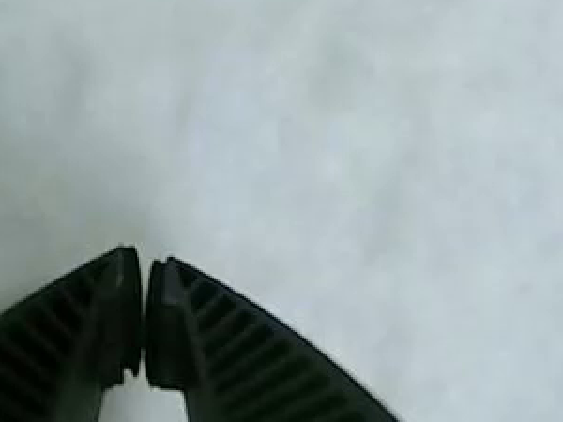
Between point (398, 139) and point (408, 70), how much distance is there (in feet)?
0.038

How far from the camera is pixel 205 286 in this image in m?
0.120

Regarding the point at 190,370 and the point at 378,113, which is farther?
the point at 378,113

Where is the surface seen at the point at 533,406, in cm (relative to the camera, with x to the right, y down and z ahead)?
(4.1, 3.2, 14.7)

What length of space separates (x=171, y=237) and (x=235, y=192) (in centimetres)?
1.3

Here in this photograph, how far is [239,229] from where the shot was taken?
0.138 m

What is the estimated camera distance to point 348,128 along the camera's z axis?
141 mm

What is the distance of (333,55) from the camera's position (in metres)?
0.140

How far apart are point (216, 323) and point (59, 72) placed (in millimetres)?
50

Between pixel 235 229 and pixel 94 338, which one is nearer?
pixel 94 338

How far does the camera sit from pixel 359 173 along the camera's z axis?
0.463ft

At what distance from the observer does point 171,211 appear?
0.445 ft

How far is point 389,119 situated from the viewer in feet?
0.465

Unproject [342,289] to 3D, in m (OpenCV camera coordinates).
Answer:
(0.010, 0.013, 0.141)

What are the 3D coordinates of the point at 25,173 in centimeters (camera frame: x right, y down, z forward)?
(-4.1, -0.6, 13.2)

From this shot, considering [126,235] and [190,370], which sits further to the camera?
[126,235]

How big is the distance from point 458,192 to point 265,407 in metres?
0.062

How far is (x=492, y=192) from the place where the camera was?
0.476 feet

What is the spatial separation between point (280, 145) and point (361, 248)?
2.1cm

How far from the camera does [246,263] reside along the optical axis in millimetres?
138

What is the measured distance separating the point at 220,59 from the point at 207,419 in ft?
0.206
